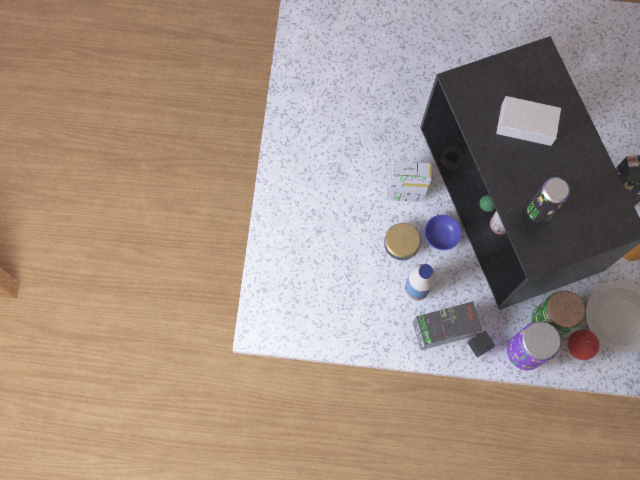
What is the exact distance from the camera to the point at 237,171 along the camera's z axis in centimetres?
300.5

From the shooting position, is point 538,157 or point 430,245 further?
point 430,245

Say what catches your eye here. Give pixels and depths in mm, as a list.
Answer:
- can [548,199]: 1754 mm
- bottle [419,282]: 1991 mm

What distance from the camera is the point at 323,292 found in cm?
212.3

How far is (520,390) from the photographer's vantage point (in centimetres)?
282.0

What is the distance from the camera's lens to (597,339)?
80.69 inches

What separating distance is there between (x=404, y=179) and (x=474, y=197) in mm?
231

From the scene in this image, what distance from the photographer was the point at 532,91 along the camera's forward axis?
1961mm

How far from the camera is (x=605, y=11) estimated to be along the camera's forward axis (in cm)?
234.5

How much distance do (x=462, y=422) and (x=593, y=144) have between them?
1.16 m

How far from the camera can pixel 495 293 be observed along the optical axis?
2.12m

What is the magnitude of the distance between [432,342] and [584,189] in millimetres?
463

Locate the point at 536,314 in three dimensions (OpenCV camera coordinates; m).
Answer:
(0.488, 0.168, 2.064)

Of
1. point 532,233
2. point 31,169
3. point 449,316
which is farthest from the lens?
point 31,169

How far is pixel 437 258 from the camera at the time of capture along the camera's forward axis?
7.057ft

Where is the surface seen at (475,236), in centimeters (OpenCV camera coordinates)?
(36.7, -0.8, 216.0)

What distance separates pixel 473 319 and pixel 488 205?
11.22 inches

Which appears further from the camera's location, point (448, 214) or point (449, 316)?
point (448, 214)
